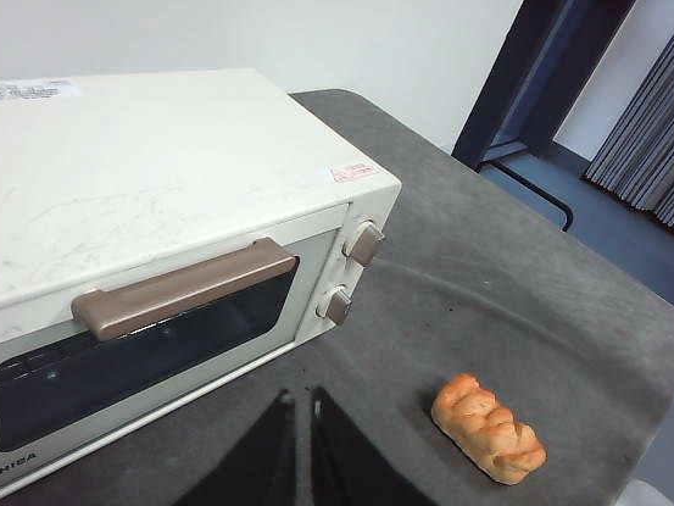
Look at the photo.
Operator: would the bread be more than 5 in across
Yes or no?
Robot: no
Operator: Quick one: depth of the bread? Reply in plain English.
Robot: The estimated depth of the bread from the camera is 19.7 in.
